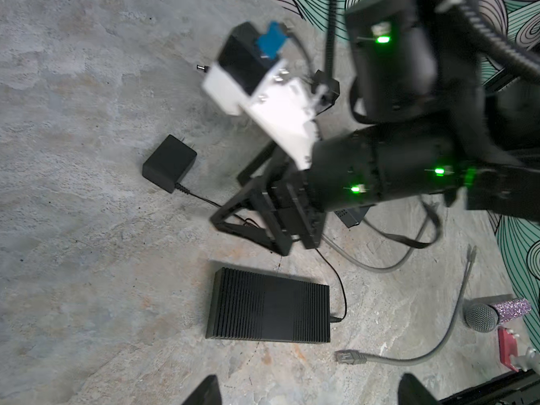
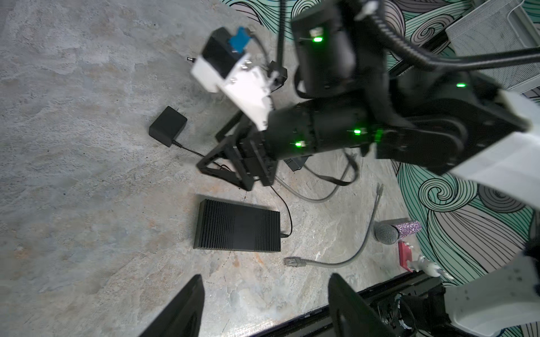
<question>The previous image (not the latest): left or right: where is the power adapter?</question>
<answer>left</answer>
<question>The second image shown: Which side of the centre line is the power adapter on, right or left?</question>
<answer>left</answer>
